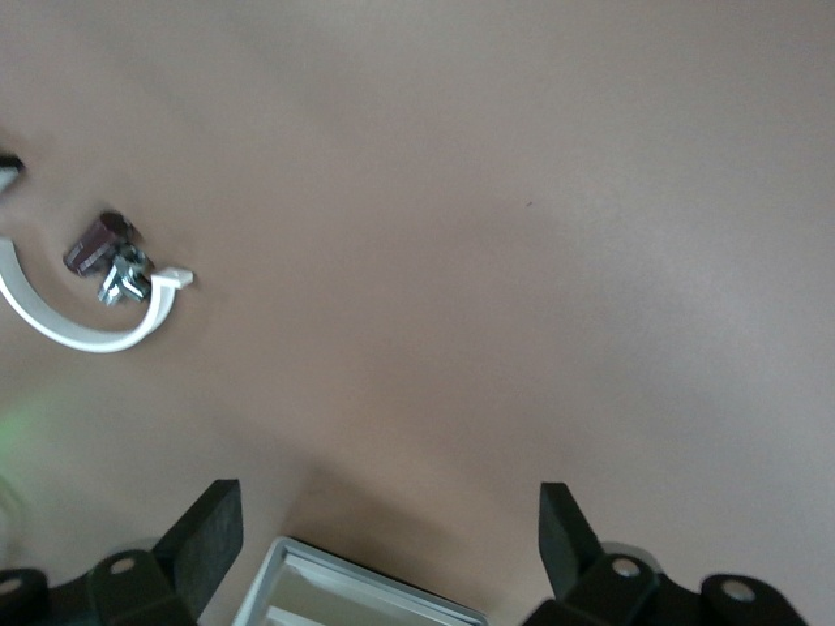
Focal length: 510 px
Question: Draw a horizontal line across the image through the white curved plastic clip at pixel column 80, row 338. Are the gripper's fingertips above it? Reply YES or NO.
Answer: NO.

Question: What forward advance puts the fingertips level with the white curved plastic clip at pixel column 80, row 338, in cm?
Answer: Looks like 31.8 centimeters.

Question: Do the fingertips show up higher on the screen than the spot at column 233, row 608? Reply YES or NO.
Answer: YES.

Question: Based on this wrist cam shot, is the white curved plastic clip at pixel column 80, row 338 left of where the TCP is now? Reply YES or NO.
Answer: YES.

